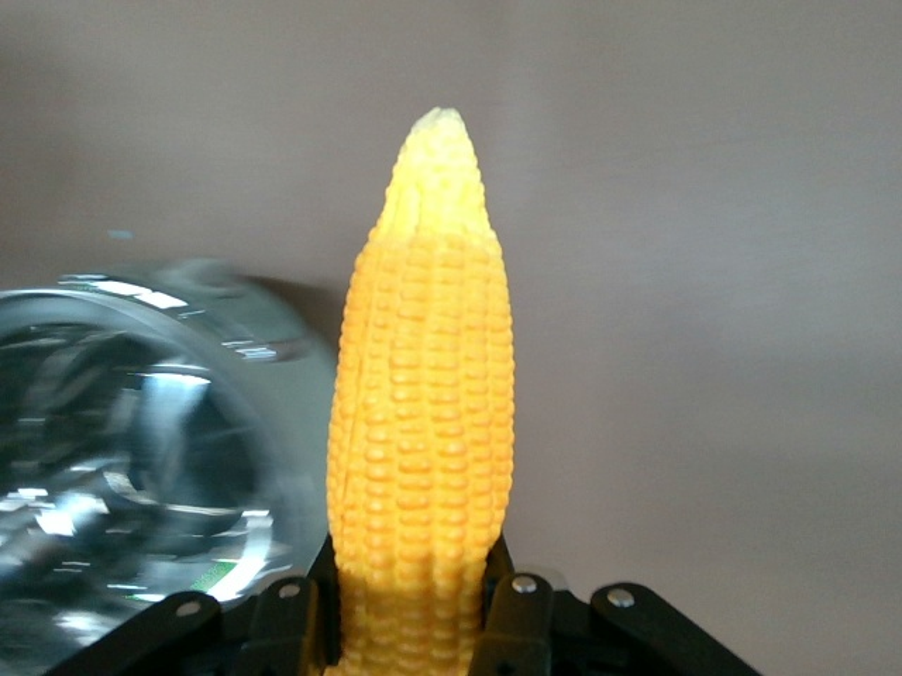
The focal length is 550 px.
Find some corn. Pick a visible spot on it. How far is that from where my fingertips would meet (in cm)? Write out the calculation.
Where the fingertips would meet: at (418, 538), depth ≈ 16.4 cm
Corn: at (420, 428), depth ≈ 12.2 cm
Forward = object depth − fingertip depth = 12.2 − 16.4 = -4.2 cm
Right of the fingertips ≈ 0.3 cm
Down from the fingertips ≈ -4.0 cm
Distance = √(forward² + right² + down²) = √((-4.2)² + 0.3² + (-4.0)²) = 5.8 cm
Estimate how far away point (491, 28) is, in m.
0.346
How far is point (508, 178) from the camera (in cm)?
35.6
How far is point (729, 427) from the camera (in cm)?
36.4
